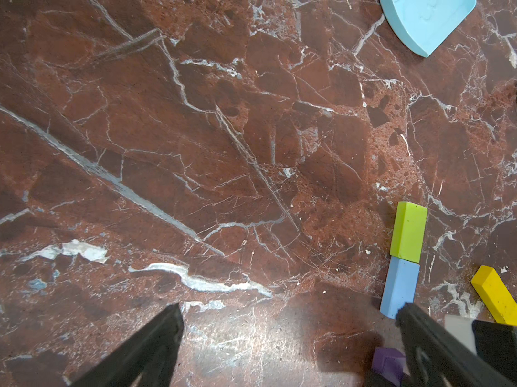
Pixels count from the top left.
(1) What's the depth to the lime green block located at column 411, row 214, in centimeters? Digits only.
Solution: 24.5
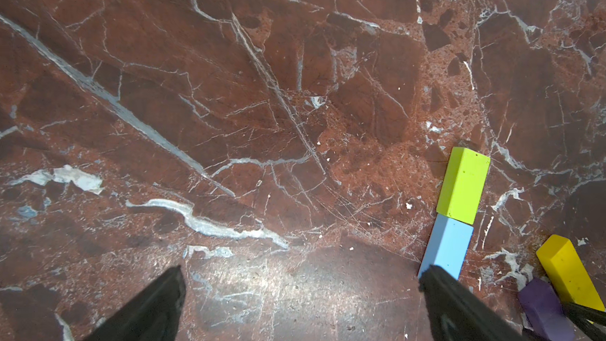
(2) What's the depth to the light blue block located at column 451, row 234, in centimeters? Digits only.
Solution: 21.2
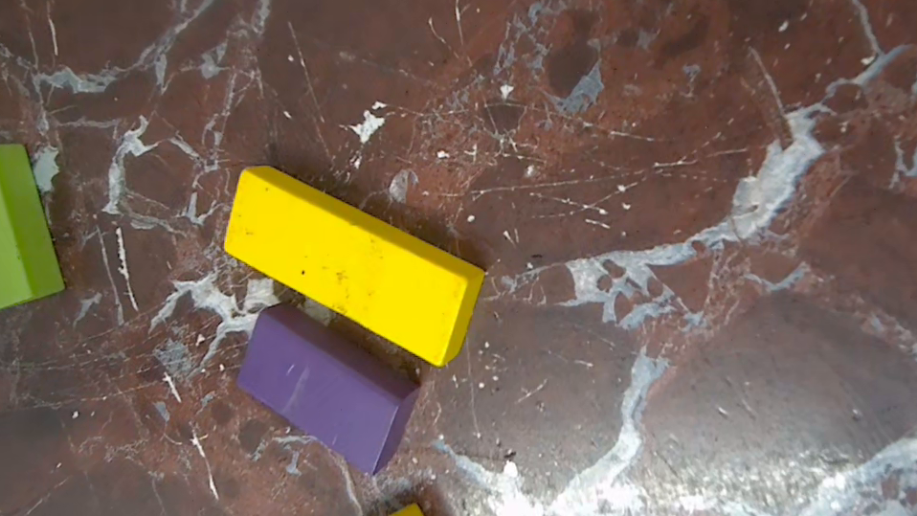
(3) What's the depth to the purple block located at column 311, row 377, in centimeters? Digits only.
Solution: 22.5
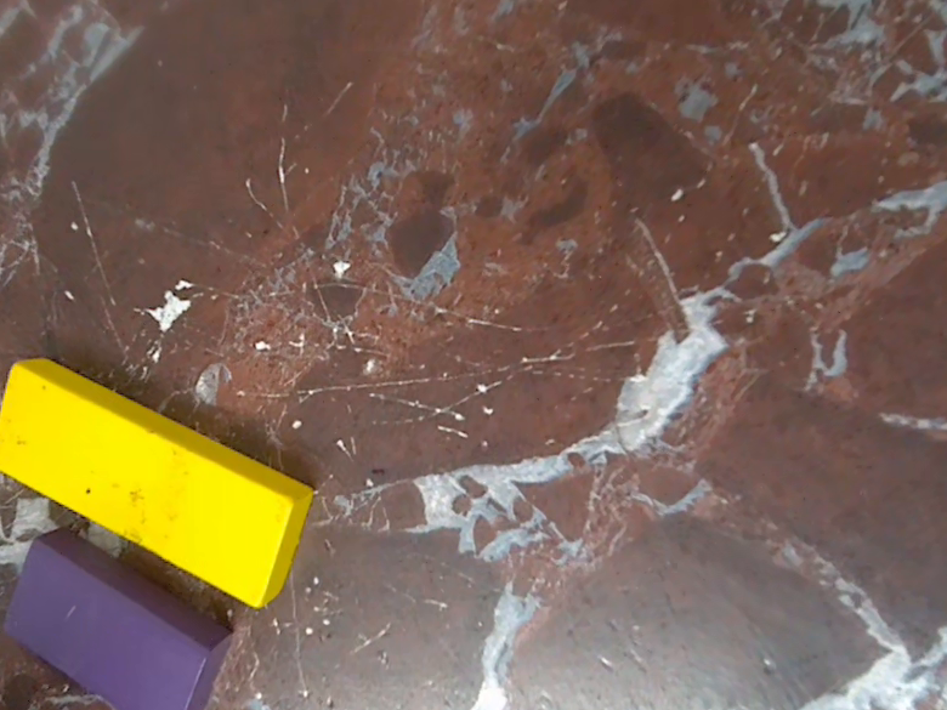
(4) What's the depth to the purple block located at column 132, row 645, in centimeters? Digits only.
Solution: 22.7
